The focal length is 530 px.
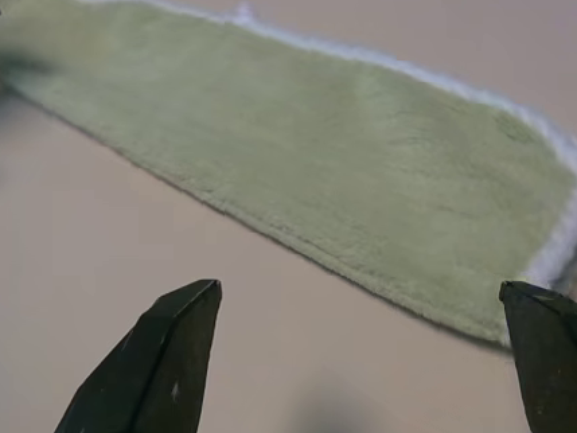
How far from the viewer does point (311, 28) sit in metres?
0.35

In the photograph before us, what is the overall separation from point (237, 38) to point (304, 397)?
0.24 metres

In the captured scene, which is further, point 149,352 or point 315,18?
point 315,18

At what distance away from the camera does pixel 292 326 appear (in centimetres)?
18.9

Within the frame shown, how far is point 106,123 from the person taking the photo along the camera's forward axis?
0.30m

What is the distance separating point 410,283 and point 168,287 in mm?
95

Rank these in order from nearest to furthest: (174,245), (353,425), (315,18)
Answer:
(353,425) < (174,245) < (315,18)

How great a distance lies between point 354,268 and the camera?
20.1cm

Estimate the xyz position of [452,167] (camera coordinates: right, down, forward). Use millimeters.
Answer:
(72, -21, 233)

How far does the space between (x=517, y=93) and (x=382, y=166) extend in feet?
0.29

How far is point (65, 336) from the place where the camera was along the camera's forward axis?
0.661ft

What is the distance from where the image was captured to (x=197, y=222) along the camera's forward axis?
0.24 metres

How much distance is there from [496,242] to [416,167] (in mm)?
54

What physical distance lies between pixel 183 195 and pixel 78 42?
18.9 centimetres

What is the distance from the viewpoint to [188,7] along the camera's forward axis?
0.41 meters

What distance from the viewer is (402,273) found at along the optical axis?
196 millimetres

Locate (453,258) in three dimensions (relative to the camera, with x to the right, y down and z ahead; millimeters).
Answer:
(62, 16, 197)

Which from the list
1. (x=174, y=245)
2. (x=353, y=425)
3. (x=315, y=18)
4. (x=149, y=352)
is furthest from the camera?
(x=315, y=18)

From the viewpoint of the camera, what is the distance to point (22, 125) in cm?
32.7

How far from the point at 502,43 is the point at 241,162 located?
0.17 metres

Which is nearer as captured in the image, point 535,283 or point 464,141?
point 535,283

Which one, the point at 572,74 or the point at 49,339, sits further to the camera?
the point at 572,74

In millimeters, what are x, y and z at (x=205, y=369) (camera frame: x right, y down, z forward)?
(-17, 32, 110)
